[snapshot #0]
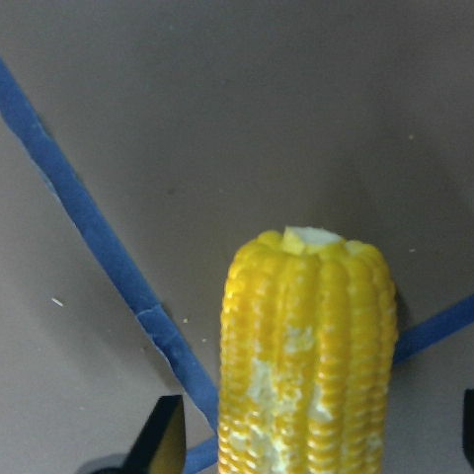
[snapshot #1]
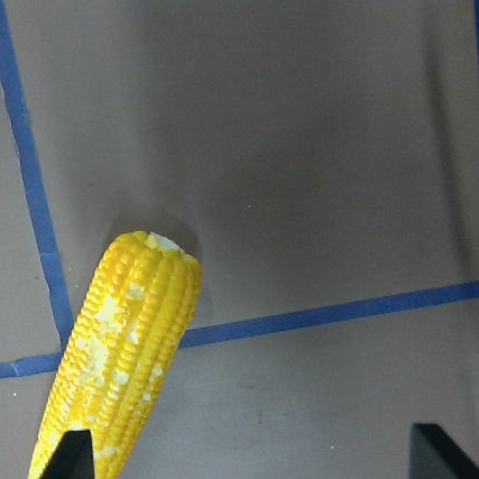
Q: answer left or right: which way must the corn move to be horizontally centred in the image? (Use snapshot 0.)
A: Left
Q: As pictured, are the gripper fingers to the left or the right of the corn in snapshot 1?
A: Right
